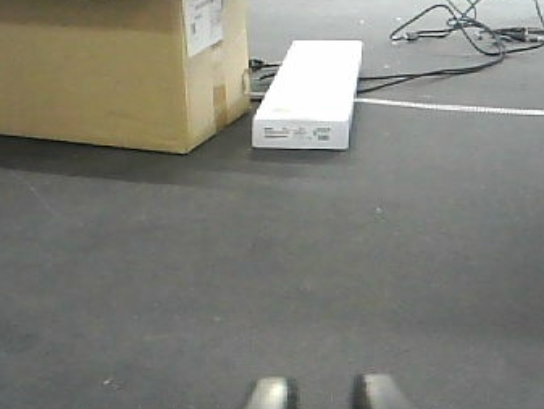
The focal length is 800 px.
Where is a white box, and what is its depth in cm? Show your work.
Pixel: (307, 107)
Edges: (267, 93), (355, 95)
Apparent size = sqrt((355 - 267)^2 + (95 - 93)^2) = 88 px
Actual size: about 13.6 cm
Distance = focal length * actual size / apparent size = 800 * 13.6 / 88 = 123.6 cm
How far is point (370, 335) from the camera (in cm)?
69.3
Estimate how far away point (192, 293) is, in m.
0.761
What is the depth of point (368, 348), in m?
0.674
